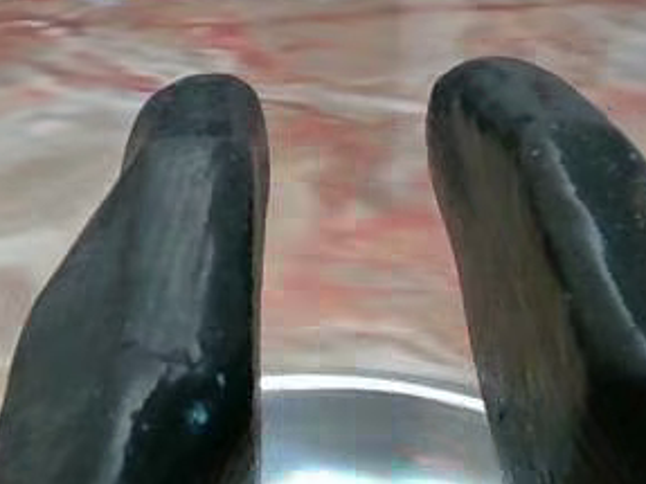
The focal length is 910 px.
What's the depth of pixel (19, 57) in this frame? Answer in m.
Its depth is about 0.578 metres.

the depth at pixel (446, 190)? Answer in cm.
9.6 centimetres or so.

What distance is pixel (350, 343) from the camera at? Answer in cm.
It's about 30.0 centimetres away.

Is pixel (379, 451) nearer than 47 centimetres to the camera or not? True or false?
True.

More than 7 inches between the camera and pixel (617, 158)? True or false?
False.

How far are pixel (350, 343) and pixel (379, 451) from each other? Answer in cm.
8.2 centimetres or so.

